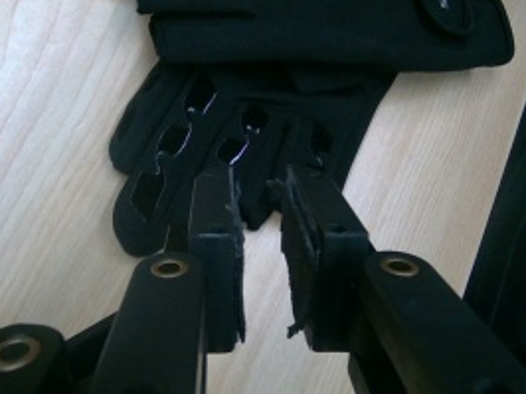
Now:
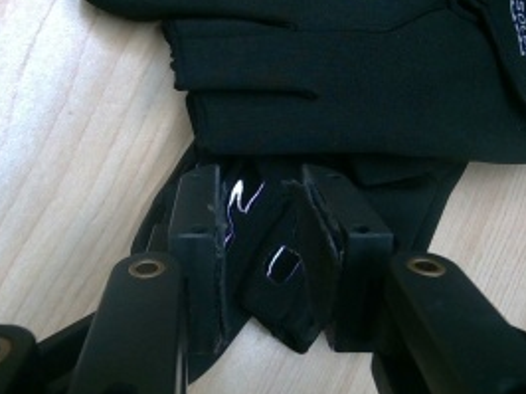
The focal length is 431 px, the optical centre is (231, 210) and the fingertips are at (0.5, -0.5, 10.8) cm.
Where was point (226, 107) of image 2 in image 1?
[180, 27]
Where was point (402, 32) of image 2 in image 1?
out of view
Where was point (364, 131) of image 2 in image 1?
[296, 42]
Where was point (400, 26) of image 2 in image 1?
out of view
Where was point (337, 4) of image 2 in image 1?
out of view
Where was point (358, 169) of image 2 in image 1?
[296, 79]
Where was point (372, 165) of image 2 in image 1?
[306, 74]
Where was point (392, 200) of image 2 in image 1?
[327, 104]
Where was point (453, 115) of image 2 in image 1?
[372, 29]
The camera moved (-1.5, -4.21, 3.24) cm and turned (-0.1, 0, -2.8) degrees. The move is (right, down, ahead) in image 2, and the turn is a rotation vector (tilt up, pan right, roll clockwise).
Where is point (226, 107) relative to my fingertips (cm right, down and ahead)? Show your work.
In image 1: (180, 27)
Lens distortion: small
Corrected for the turn = (180, 27) rotated by (0.1, 0, 2.8) degrees = (189, 24)
Parallax in y = 24 - 107 = -83 px
Pixels from centre = 24 - 210 = -186 px
Depth = (focal length * move down - pixels from centre * move ahead) / parallax = (431 * (-4.21) - (-186) * 3.24) / (-83) = (-1814.51 - (-602.64)) / (-83) = -1211.87 / (-83) = 14.6 cm
Right of the camera = (x - centre x) * depth / focal length = (226 - 231) * 14.6 / 431 = -0.2 cm
Down from the camera = (y - centre y) * depth / focal length = (107 - 210) * 14.6 / 431 = -3.5 cm
Offset = (right, down, depth) - fingertips = (-0.2, -3.5, 14.6) - (0.5, -0.5, 10.8) = (-0.7, -3.0, 3.8) cm
Would the fingertips close on that exact spot? no
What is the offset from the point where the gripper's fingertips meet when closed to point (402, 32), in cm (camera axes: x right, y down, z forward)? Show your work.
In image 1: out of view, so can't triangulate
Estimated depth ≈ 15.4 cm
Right of the camera = (x - centre x) * depth / focal length = (402 - 231) * 15.4 / 431 = 6.1 cm
Down from the camera = (y - centre y) * depth / focal length = (32 - 210) * 15.4 / 431 = -6.4 cm
Offset = (right, down, depth) - fingertips = (6.1, -6.4, 15.4) - (0.5, -0.5, 10.8) = (5.6, -5.9, 4.6) cm
Would the fingertips close on that exact spot? no
